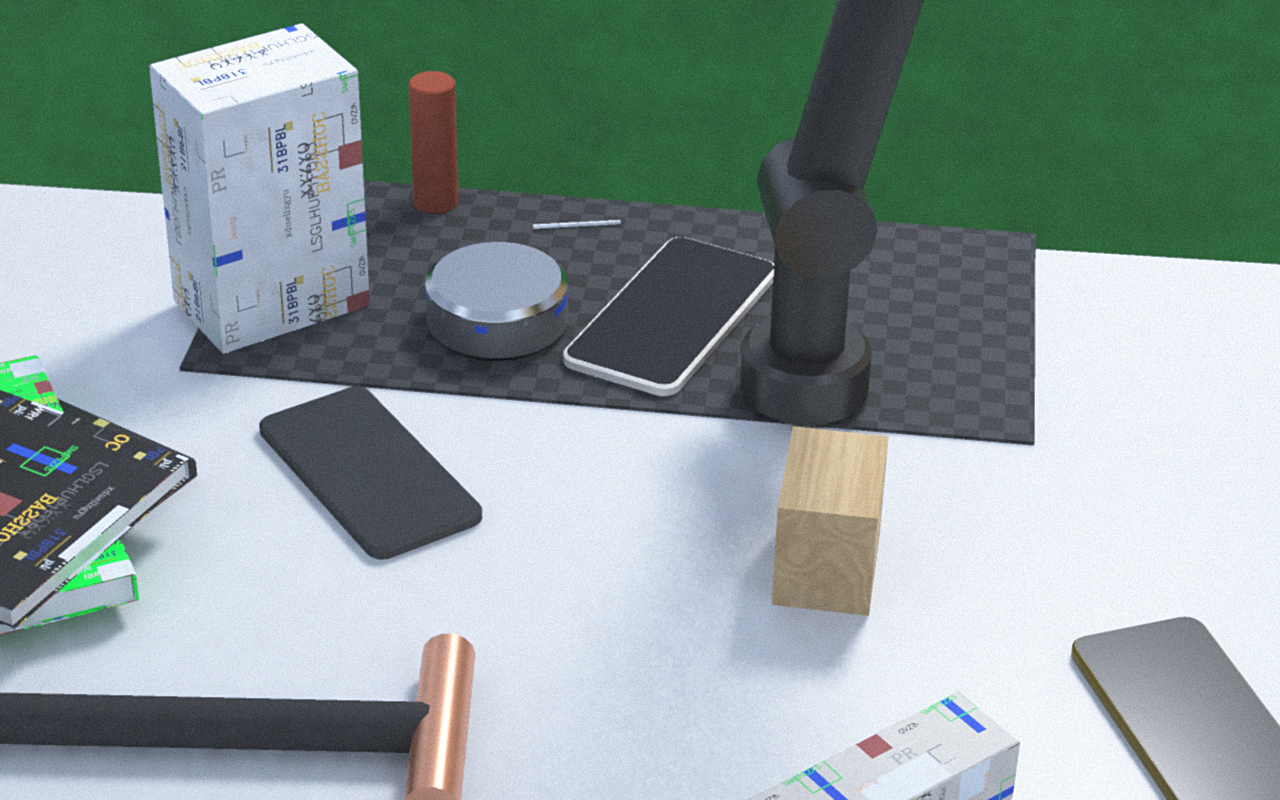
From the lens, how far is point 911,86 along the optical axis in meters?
1.999

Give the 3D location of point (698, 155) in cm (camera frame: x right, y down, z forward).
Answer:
(4.6, -19.2, 205.2)

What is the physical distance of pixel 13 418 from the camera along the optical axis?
142.1cm

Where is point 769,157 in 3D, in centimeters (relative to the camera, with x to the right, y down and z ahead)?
(7.2, -13.6, 146.0)

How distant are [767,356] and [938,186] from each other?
0.597 m

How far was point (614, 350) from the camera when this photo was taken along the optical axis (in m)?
1.541

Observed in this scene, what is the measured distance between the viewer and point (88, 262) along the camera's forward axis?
1.630m

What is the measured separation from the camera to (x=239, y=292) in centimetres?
152.9

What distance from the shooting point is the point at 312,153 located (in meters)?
1.508

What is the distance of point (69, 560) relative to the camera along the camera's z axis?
1.323m

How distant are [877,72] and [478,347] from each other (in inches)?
11.98

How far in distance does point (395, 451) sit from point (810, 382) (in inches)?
9.32

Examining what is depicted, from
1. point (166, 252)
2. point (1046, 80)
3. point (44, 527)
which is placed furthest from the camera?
point (1046, 80)

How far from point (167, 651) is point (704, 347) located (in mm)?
386

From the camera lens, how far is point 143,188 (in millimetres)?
2117

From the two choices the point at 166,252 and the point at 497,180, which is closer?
the point at 166,252

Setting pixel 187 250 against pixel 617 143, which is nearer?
pixel 187 250
